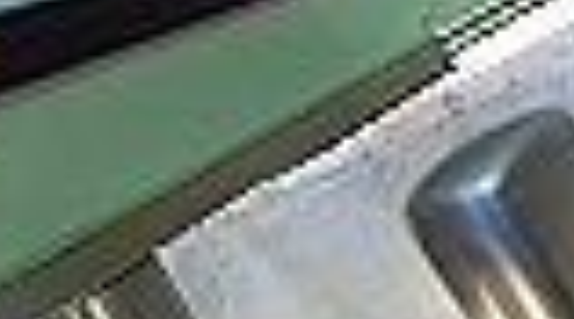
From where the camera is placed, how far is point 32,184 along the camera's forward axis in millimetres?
213

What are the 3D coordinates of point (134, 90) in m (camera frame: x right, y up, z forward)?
(-0.042, 0.020, 0.191)

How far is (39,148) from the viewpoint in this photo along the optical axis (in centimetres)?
19.3

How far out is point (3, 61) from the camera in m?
0.152

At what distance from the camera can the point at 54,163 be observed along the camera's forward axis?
20.9 cm

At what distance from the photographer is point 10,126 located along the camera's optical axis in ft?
0.564

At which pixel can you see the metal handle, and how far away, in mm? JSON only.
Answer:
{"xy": [563, 242], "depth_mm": 136}

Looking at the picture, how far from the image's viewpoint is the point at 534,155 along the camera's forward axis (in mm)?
137

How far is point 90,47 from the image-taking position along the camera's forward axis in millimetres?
164

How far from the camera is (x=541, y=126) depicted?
0.467 ft
